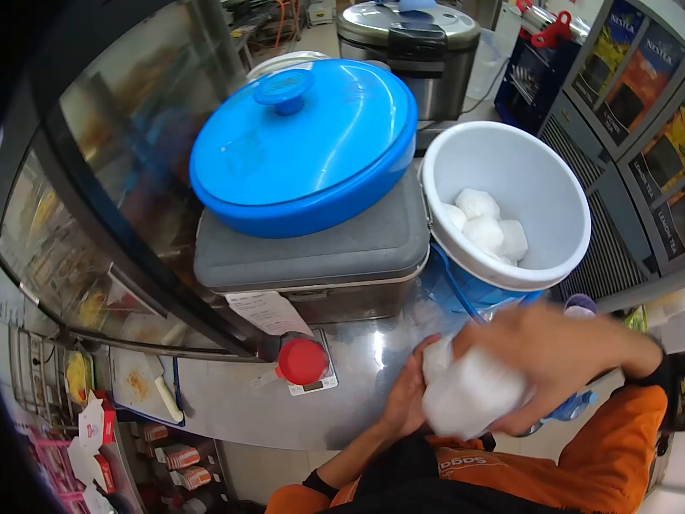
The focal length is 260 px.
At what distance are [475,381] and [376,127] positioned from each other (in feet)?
0.720

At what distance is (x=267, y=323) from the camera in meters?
0.331

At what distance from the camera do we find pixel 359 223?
0.228 metres

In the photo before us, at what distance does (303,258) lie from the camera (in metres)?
0.224

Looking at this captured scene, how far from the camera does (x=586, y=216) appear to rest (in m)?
0.240

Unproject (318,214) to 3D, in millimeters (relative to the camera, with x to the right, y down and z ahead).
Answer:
(-21, -36, 219)

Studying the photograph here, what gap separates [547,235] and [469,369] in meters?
0.357

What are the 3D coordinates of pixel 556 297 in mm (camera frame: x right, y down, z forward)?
(537, 106, 497)

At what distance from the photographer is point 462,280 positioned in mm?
314

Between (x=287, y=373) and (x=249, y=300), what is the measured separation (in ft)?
0.882

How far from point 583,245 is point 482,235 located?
18.5 centimetres

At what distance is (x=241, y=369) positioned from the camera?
20.56 inches

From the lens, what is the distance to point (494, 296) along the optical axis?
34.0cm

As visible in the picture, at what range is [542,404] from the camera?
0.115m

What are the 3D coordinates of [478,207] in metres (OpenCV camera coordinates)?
(0.250, -0.094, 0.434)

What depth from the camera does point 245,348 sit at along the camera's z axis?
0.392 metres
